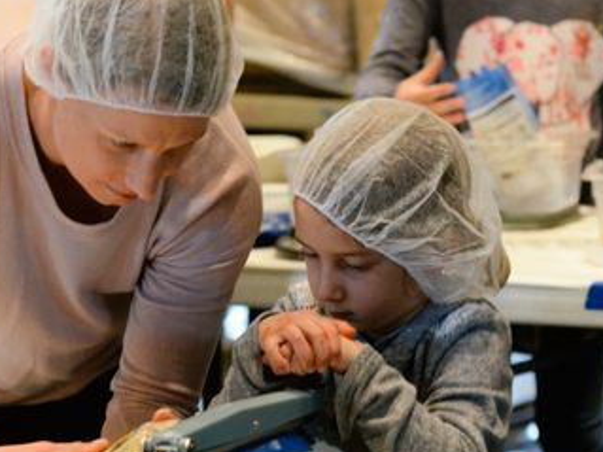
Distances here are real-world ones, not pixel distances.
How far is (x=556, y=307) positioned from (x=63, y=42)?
1308 millimetres

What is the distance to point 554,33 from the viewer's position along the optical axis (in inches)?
183

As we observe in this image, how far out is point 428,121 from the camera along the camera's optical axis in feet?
9.62

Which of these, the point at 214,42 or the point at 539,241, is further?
the point at 539,241

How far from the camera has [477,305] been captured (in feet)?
9.66

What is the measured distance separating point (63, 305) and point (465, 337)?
1.53ft

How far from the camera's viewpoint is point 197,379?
10.4 ft

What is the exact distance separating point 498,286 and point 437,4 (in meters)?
1.82

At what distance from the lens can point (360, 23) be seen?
647cm

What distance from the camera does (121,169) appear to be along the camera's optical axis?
110 inches

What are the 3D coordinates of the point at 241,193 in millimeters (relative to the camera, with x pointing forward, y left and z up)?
(3053, 66, 35)

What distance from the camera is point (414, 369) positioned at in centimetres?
292

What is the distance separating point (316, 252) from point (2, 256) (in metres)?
0.34

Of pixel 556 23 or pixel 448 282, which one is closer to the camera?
pixel 448 282

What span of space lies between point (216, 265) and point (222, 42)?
0.37 metres

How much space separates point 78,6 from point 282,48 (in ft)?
12.4

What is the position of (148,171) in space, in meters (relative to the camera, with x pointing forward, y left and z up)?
(2.78, 0.15, 0.05)

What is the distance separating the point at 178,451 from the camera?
2501 millimetres

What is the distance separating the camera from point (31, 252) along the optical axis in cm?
300

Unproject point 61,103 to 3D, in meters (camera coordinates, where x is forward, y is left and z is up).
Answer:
(2.81, 0.24, 0.12)

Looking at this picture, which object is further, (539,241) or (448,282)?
(539,241)
